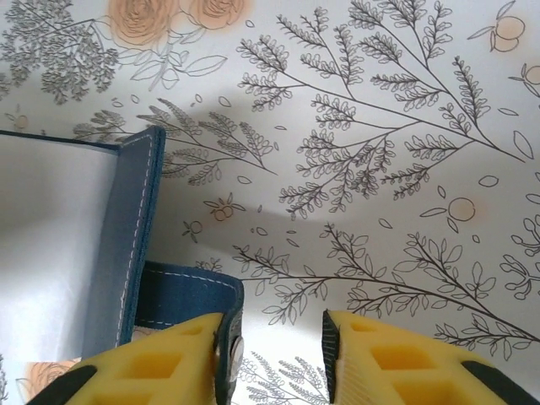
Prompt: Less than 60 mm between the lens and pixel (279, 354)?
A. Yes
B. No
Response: B. No

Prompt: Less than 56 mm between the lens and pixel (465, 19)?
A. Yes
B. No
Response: B. No

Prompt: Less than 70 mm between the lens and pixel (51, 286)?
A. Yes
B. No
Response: B. No

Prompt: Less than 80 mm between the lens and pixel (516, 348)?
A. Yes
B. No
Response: B. No

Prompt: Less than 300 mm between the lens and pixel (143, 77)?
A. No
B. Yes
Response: B. Yes

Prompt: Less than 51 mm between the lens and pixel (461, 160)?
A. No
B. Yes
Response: A. No

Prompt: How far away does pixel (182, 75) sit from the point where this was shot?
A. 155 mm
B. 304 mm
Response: A. 155 mm

